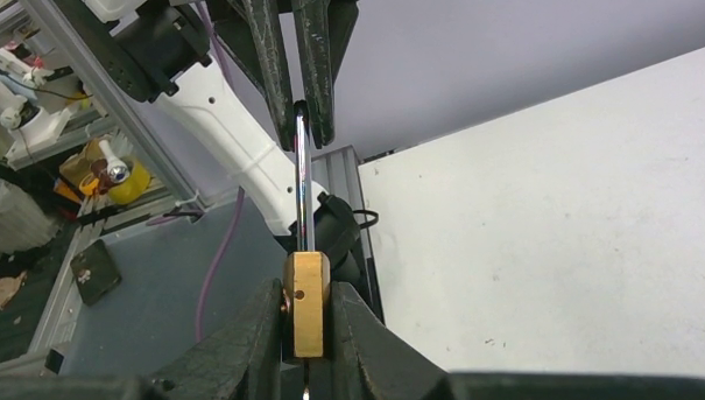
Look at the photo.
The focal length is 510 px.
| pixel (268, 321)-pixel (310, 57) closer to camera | Pixel (268, 321). |
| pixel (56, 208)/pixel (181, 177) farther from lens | Pixel (56, 208). |
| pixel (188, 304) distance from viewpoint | 735 mm. |
